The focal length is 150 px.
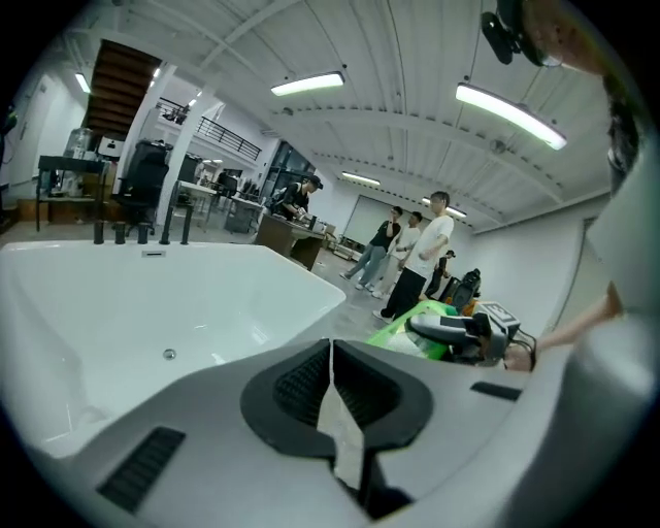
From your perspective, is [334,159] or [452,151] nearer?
[452,151]

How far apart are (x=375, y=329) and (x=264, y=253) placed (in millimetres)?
1570

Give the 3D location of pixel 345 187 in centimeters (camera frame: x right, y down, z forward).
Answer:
(57.8, -256.2, 485.5)

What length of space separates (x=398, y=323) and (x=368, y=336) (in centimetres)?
158.5

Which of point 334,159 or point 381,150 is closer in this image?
point 381,150

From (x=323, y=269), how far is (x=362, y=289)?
93.8cm

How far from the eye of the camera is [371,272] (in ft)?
9.81

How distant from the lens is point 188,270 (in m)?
0.49

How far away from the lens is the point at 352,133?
276.6 centimetres

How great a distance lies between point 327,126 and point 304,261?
3046mm

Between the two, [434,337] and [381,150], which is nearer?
[434,337]

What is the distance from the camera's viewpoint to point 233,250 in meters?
0.86

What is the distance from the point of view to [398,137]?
2.30m

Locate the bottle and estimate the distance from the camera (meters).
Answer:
[395,331], 0.205 meters

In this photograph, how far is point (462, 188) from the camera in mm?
2731

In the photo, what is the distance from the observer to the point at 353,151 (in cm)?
351.2

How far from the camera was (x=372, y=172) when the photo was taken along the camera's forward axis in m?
3.92

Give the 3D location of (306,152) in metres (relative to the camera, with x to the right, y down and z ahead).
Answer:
(-0.671, -3.460, 4.181)
